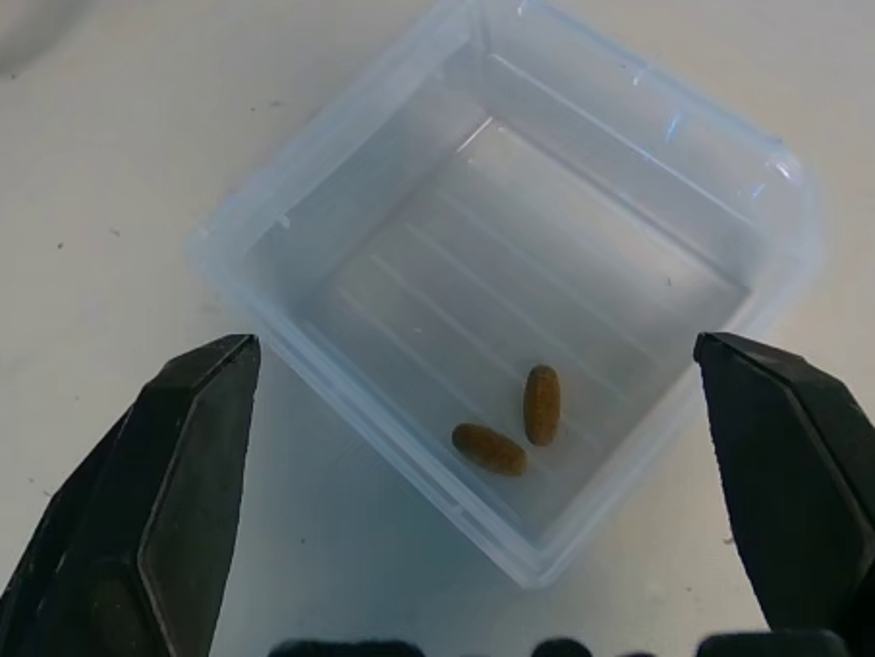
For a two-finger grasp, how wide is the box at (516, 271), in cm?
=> 11.1
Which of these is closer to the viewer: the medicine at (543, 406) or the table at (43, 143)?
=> medicine
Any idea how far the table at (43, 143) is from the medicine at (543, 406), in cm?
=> 17.7
